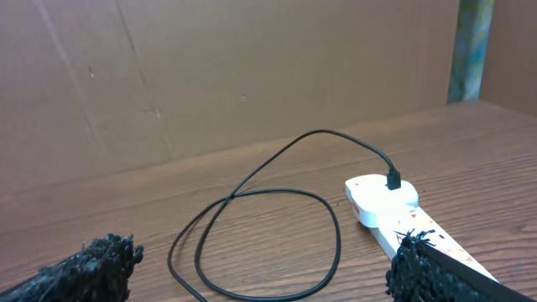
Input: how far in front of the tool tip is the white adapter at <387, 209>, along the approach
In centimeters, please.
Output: 17.0 centimeters
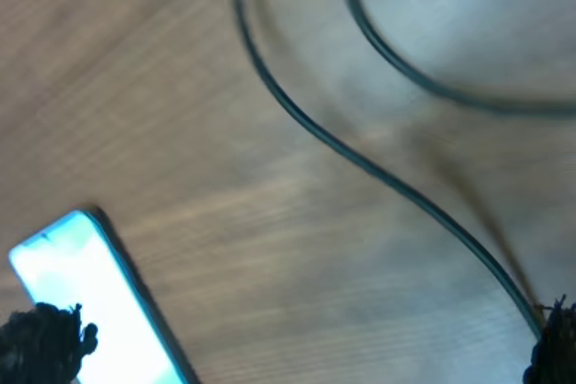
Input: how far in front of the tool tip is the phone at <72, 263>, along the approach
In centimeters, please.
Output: 14.8 centimeters
